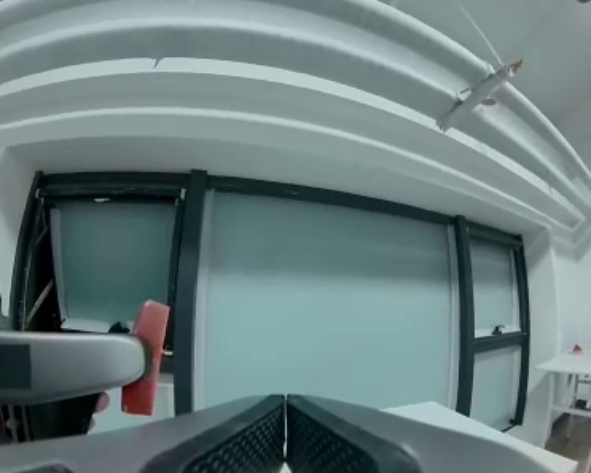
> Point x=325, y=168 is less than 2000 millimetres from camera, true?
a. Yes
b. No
a.
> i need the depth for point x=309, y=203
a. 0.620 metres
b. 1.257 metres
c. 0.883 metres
b.
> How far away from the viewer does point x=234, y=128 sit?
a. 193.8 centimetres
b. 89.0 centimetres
b.
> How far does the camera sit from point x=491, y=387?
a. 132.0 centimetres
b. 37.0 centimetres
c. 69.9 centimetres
a.
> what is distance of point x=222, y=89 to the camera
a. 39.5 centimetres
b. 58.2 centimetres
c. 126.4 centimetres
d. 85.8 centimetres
d.
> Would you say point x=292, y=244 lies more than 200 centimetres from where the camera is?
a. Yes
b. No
b.
